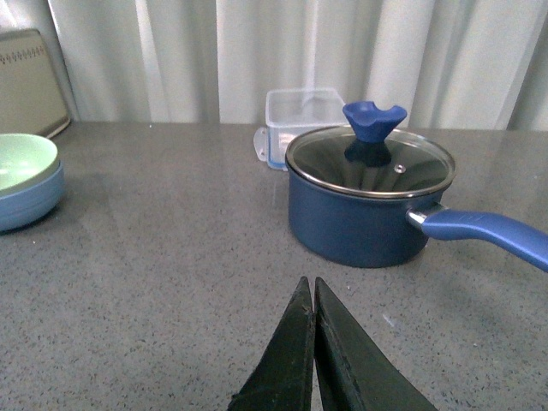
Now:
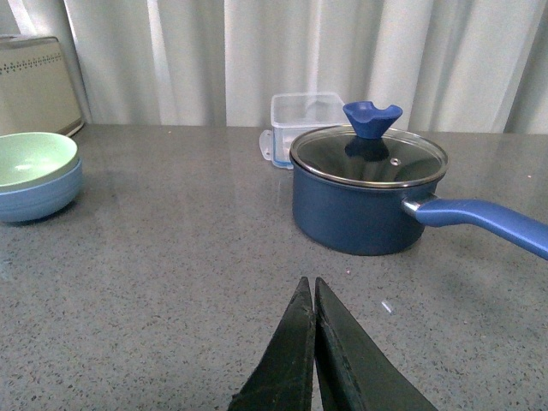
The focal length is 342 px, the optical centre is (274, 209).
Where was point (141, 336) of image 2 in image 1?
[123, 364]
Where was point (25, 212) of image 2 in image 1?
[0, 222]
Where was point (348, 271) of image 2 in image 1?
[349, 287]
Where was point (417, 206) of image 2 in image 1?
[423, 218]
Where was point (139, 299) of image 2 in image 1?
[123, 320]
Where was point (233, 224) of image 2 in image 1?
[225, 233]
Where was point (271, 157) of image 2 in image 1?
[266, 158]
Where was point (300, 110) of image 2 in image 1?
[296, 107]
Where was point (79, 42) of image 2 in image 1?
[62, 35]
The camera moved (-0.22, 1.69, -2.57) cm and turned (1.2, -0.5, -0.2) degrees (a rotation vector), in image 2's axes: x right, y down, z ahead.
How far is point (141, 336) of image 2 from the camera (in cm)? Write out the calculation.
Same point in image 1: (123, 364)
Lens distortion: small
Corrected for the turn = (123, 364) rotated by (-1.2, 0.5, 0.2) degrees = (125, 372)
Shift in y = 372 - 336 = 36 px
Pixels from centre = 372 - 209 = 163 px
Depth = (focal length × move down - pixels from centre × move ahead) / shift = (342 × 1.69 - 163 × (-2.57)) / 36 = (577.98 - (-418.91)) / 36 = 996.89 / 36 = 27.7 cm
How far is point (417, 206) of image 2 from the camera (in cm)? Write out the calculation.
Same point in image 1: (423, 218)
Lens distortion: small
Corrected for the turn = (423, 218) rotated by (-1.2, 0.5, 0.2) degrees = (427, 226)
Shift in y = 226 - 206 = 20 px
Pixels from centre = 226 - 209 = 17 px
Depth = (focal length × move down - pixels from centre × move ahead) / shift = (342 × 1.69 - 17 × (-2.57)) / 20 = (577.98 - (-43.69)) / 20 = 621.67 / 20 = 31.1 cm
